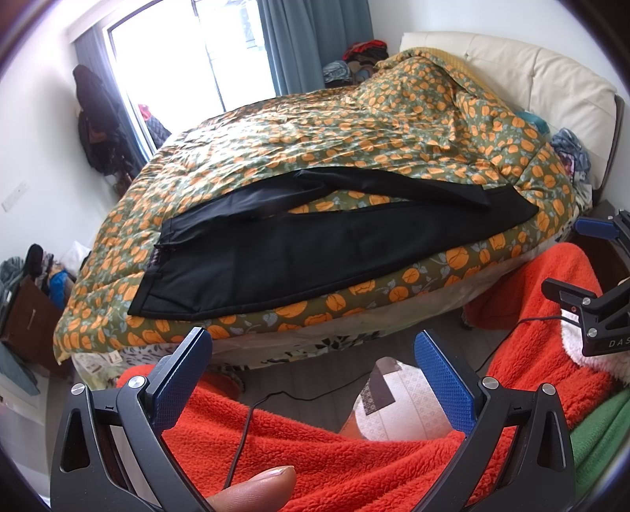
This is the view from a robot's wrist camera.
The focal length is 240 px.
[INFO] point (464, 232)/point (250, 420) closer to camera: point (250, 420)
[INFO] range delta point (315, 116) minus point (346, 324): 65.7 centimetres
[INFO] point (451, 401) vs point (204, 154) nearer camera: point (451, 401)
[INFO] line length point (315, 116) to point (250, 420): 129.0 centimetres
